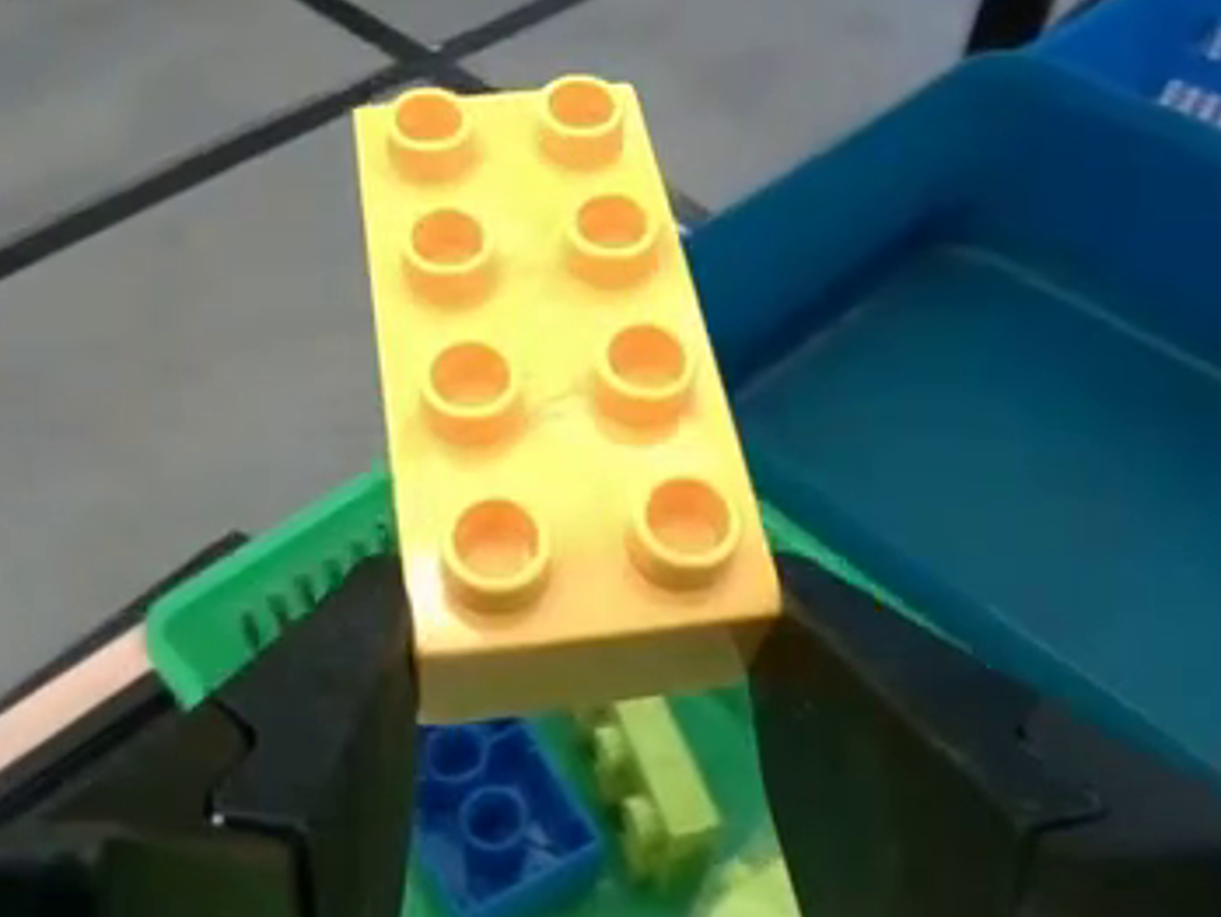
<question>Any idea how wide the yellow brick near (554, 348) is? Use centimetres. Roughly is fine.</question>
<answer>3 centimetres or so.</answer>
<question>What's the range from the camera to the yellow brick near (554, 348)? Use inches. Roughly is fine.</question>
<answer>That's 4 inches.</answer>
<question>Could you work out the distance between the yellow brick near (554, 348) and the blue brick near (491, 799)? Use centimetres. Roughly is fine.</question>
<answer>Estimated: 14 centimetres.</answer>
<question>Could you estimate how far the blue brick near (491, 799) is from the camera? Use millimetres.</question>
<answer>Somewhere near 223 millimetres.</answer>
